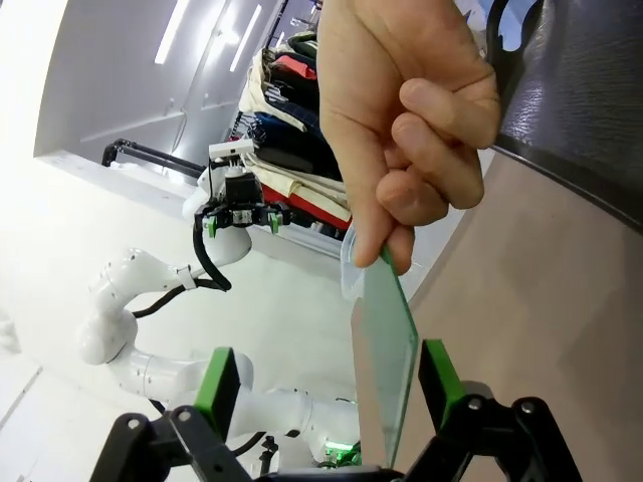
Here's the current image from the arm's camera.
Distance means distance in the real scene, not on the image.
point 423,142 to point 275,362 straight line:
2.1 m
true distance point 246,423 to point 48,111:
2.0 m
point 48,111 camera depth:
1.5 m
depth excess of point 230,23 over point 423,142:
3.5 m
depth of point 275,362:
2.1 m
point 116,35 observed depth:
1.8 m
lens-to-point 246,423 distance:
0.7 m
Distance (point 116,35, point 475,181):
2.6 m
